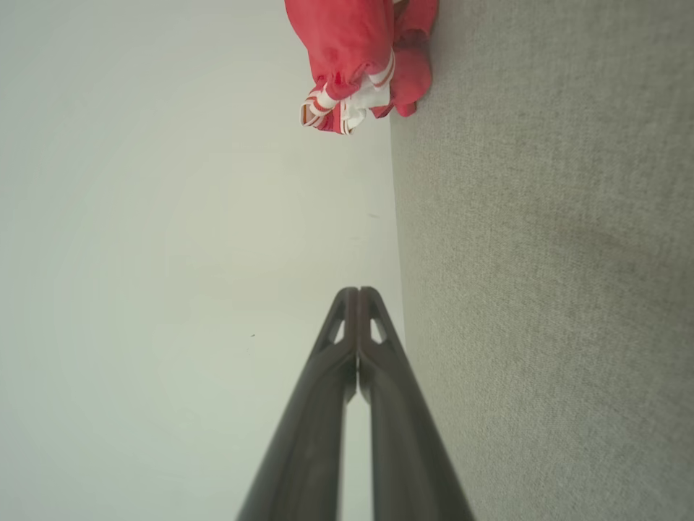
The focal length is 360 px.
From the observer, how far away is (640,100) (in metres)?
0.09

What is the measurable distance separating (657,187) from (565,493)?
120 millimetres

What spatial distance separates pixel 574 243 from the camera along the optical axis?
11.5 centimetres

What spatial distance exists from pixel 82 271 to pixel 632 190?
63.6 centimetres

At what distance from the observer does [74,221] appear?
0.51m

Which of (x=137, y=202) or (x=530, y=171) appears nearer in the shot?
(x=530, y=171)

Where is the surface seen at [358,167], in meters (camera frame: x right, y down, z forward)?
(0.017, -0.134, 0.527)

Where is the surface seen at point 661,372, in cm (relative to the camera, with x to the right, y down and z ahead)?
(8.8, 3.1, 8.9)

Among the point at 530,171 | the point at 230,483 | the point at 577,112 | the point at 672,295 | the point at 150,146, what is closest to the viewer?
the point at 672,295

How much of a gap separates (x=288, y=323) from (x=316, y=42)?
17.91 inches

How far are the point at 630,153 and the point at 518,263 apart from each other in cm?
6.2

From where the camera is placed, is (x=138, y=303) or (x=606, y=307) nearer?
(x=606, y=307)

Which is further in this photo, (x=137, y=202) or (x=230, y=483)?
(x=230, y=483)

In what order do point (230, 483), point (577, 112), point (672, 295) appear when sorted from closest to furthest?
point (672, 295), point (577, 112), point (230, 483)

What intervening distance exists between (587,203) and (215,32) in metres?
0.50

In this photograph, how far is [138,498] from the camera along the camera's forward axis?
660mm

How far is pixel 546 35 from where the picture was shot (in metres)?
0.12

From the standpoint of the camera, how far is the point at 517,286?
5.88 inches

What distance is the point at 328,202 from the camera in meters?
0.54

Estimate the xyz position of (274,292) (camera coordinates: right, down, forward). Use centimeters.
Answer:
(-11.5, 5.2, 56.8)

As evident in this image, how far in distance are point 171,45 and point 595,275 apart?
0.53 m

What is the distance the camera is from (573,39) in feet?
0.36

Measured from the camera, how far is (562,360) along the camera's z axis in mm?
125
